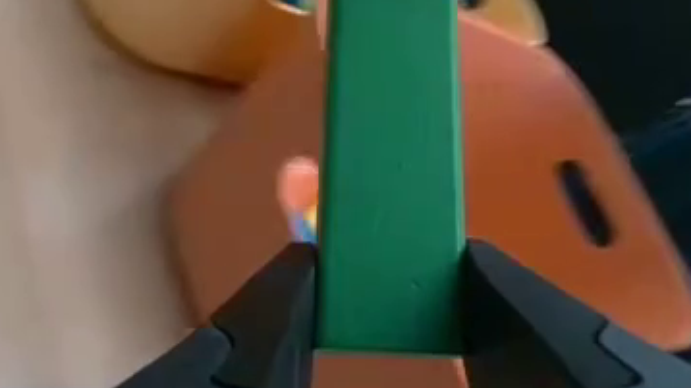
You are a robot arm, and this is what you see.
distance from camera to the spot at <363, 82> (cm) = 11.1
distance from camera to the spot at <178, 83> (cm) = 31.0
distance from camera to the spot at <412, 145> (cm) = 10.9
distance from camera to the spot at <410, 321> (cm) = 10.1
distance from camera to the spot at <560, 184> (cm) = 41.2
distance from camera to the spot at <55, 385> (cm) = 20.5
